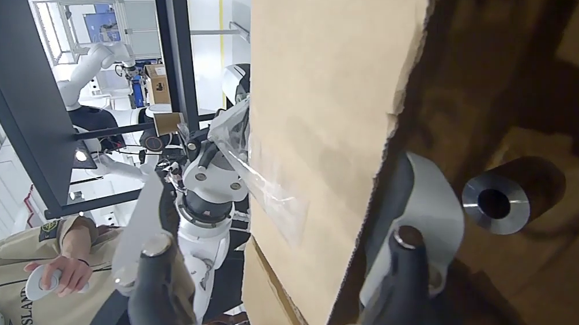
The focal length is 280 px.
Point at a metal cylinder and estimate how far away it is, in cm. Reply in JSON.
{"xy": [505, 198], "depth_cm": 16.0}
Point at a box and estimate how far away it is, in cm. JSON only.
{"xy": [487, 42], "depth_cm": 18.3}
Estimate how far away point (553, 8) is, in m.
0.146
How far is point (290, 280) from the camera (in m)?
0.201
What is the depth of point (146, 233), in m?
0.091
